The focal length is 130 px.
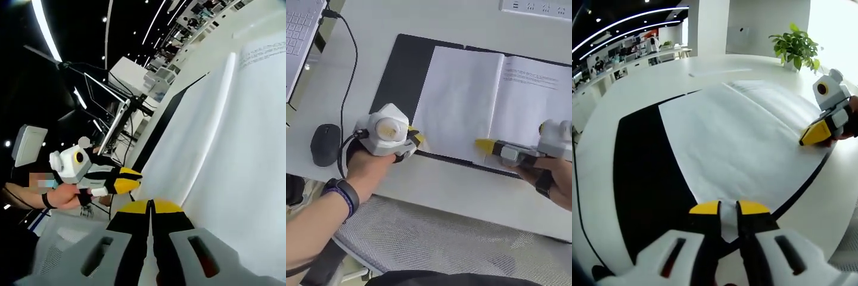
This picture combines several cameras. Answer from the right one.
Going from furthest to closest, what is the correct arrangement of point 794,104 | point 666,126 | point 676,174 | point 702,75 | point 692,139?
point 702,75 > point 794,104 > point 666,126 > point 692,139 > point 676,174

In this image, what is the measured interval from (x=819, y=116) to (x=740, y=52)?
10.956ft

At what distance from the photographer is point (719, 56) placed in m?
0.81

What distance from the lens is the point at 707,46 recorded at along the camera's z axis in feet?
7.09

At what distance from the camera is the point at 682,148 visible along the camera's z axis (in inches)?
6.87

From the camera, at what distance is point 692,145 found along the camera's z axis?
17.7 centimetres

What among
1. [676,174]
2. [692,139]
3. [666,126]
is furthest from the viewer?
[666,126]

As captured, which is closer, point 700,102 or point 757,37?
point 700,102

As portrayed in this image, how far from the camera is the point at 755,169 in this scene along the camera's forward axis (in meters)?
0.14

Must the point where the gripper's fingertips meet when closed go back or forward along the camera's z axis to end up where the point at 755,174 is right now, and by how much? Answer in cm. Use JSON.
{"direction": "forward", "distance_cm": 2.6}

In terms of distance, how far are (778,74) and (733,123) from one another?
501 mm

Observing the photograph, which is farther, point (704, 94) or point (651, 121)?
point (704, 94)

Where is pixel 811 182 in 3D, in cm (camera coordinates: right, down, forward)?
(12.8, 5.4, 12.6)

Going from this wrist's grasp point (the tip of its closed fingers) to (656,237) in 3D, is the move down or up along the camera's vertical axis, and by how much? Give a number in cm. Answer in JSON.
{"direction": "down", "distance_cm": 3.9}

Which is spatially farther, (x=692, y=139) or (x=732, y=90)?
(x=732, y=90)

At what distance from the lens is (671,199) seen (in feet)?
0.41

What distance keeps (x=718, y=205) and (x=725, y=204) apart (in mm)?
27

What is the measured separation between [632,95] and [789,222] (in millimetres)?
501

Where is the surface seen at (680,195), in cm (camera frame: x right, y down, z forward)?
(-3.9, 5.8, 12.8)

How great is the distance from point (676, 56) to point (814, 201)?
14.751ft

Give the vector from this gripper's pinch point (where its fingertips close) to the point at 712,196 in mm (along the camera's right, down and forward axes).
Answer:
(-19, -1, 11)

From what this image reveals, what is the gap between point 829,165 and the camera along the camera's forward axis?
140 mm

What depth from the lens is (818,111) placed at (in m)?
0.24

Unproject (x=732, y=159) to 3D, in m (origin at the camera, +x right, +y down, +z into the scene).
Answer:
(0.021, 0.021, 0.158)

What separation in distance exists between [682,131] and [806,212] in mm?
211

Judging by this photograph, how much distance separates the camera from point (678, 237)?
0.05m

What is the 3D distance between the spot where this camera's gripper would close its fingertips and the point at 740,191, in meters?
0.02
